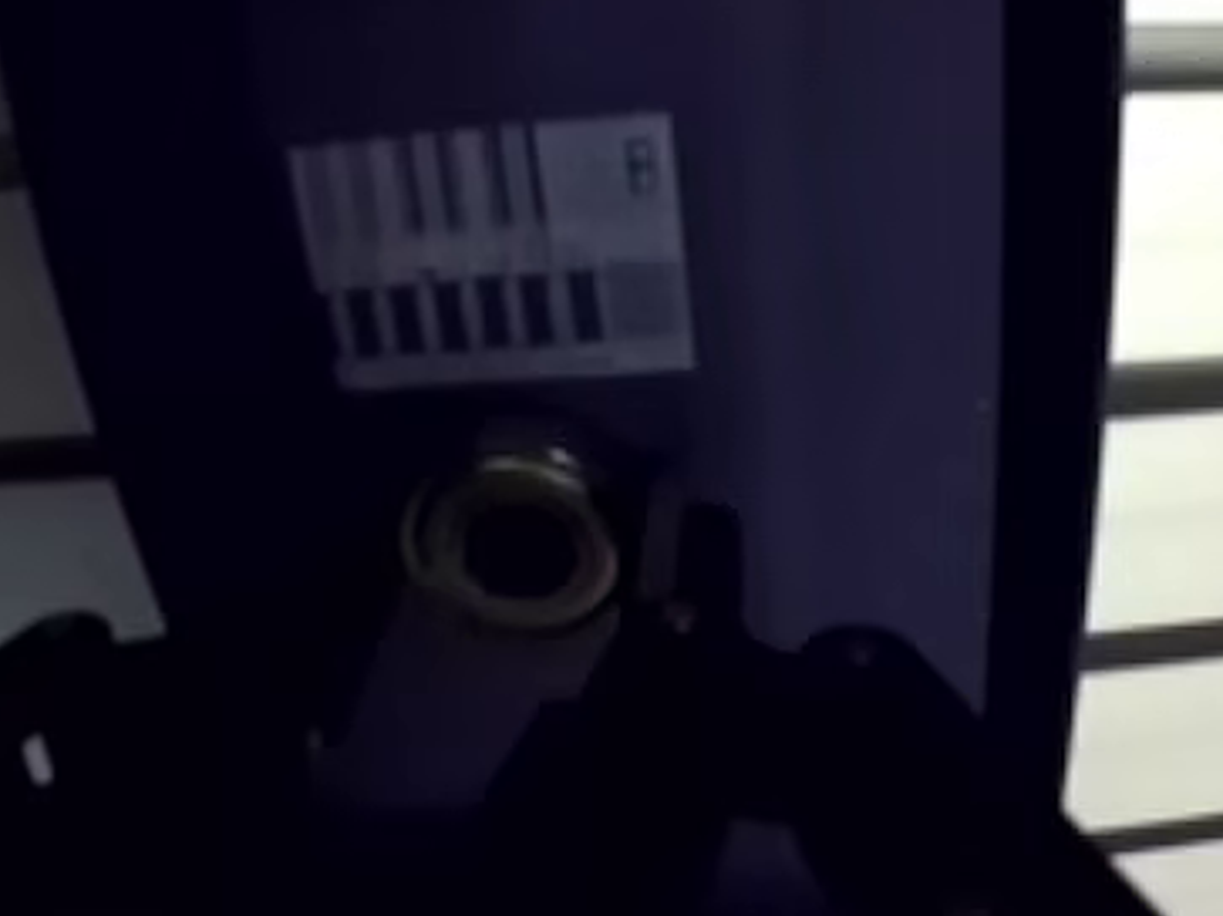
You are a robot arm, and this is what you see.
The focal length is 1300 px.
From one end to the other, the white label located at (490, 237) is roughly 5.0 centimetres.
